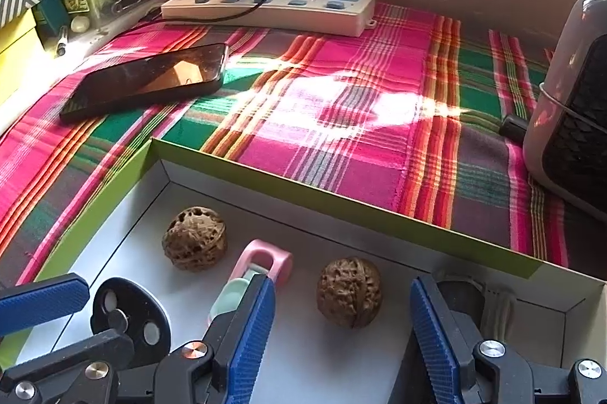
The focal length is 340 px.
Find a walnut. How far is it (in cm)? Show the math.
Position in the image: (349, 293)
Edge pixels: (346, 257), (351, 328)
Size in the image = sqrt((351 - 346)**2 + (328 - 257)**2) = 71 px
Physical size ~ 2.8 cm
Distance from the camera = focal length * physical size / size in the image = 340 * 2.8 / 71 = 13.4 cm
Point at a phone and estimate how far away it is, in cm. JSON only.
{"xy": [147, 80], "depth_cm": 24.6}
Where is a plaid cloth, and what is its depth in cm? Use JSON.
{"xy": [353, 113], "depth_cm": 22.8}
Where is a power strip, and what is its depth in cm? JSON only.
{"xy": [269, 10], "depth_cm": 31.1}
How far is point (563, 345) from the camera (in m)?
0.131
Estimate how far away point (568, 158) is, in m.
0.162
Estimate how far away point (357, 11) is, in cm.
29.7
